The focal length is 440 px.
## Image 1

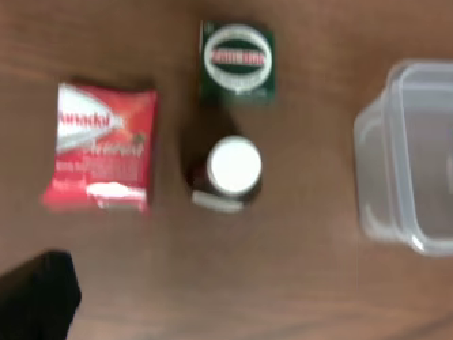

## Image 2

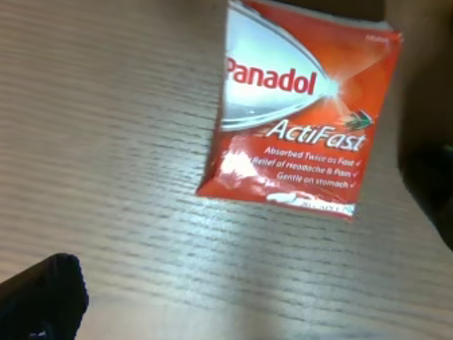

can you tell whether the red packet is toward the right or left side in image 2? right
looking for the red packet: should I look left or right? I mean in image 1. left
